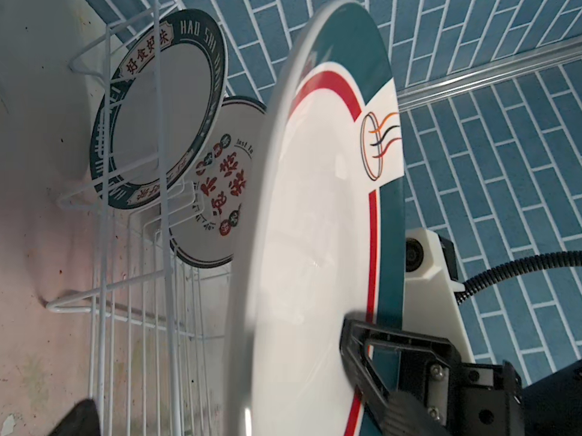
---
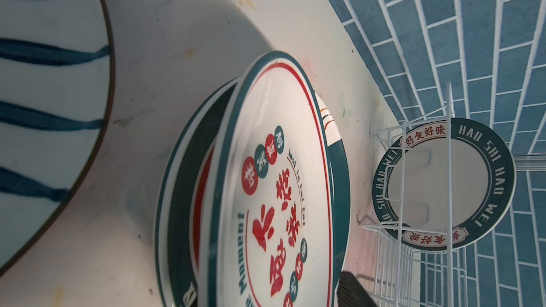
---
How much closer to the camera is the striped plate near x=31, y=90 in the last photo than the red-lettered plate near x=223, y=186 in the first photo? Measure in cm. 41cm.
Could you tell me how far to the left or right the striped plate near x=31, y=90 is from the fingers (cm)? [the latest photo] 10cm left.
